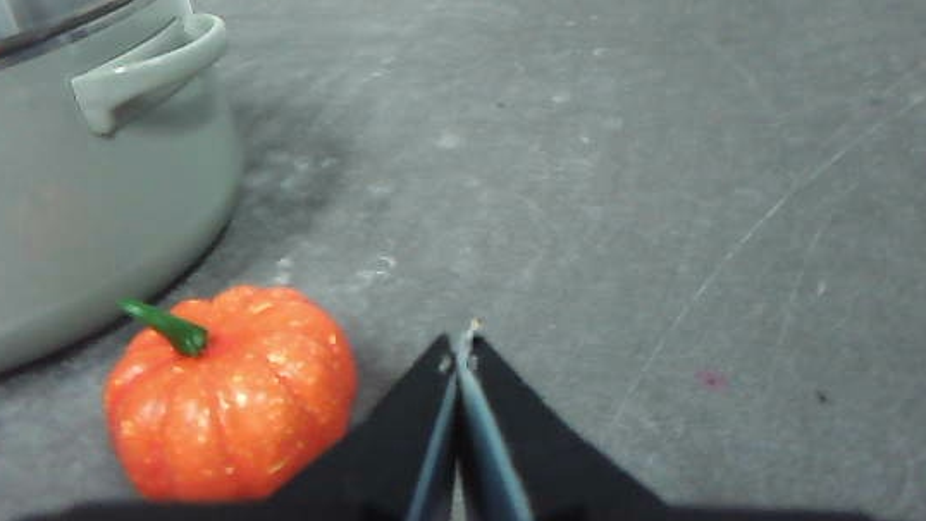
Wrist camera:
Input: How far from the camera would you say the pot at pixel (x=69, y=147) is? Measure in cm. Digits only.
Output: 30
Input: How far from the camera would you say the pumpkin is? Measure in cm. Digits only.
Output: 24
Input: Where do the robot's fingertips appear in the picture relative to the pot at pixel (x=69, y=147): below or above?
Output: below
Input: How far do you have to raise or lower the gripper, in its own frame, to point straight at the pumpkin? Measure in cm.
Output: down by 7
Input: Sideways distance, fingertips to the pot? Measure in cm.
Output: left by 15
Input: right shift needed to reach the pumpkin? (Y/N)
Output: N
